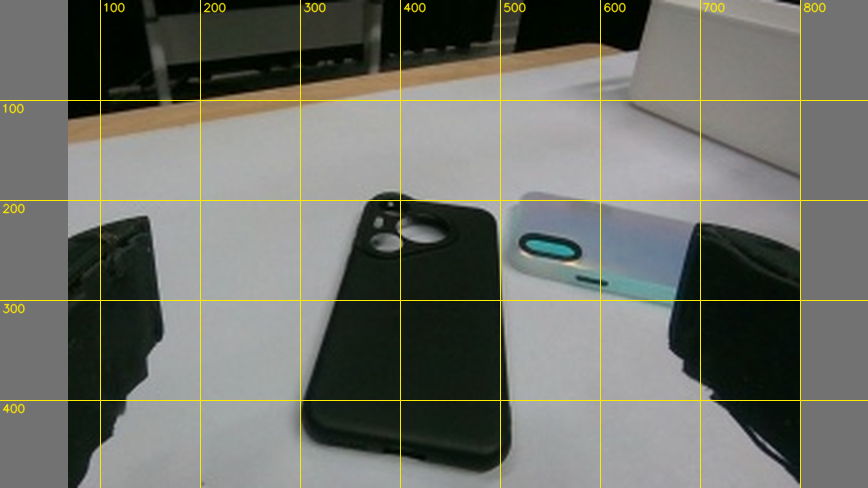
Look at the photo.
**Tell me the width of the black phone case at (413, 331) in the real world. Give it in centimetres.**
~7.4 cm

